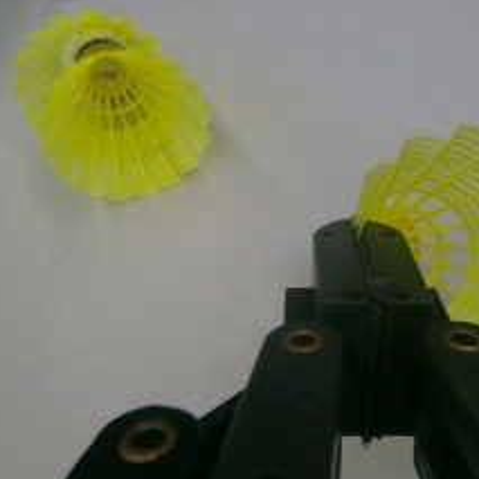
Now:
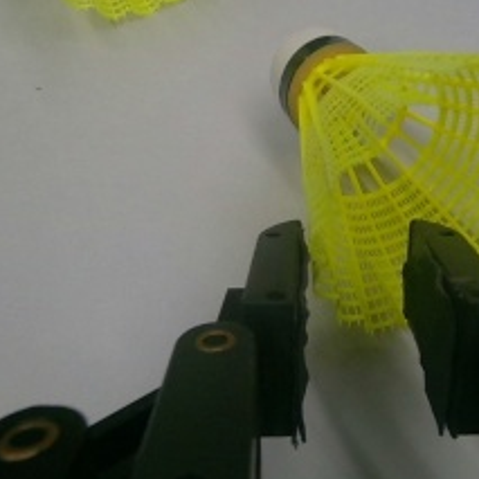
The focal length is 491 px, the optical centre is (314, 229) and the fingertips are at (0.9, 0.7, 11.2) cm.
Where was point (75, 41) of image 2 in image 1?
[88, 216]
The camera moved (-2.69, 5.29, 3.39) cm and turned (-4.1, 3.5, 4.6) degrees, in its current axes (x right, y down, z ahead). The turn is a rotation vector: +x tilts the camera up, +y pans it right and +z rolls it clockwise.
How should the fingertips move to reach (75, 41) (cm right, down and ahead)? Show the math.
Match in image 1: (88, 216)
Lens distortion: small
With the camera's turn undone = (88, 216) rotated by (4.1, -3.5, -4.6) degrees = (48, 200)
Disparity in y = 200 - 41 = 159 px
Pixels from centre = 200 - 229 = -29 px
Depth = (focal length · move down - pixels from centre · move ahead) / disparity = (491 · 5.29 - (-29) · 3.39) / 159 = (2597.39 - (-98.31)) / 159 = 2695.7 / 159 = 17.0 cm
Right of the camera = (x - centre x) · depth / focal length = (75 - 314) · 17.0 / 491 = -8.3 cm
Down from the camera = (y - centre y) · depth / focal length = (41 - 229) · 17.0 / 491 = -6.5 cm
Offset = (right, down, depth) - fingertips = (-8.3, -6.5, 17.0) - (0.9, 0.7, 11.2) = (-9.2, -7.2, 5.8) cm
Is that point where the fingertips would close? no
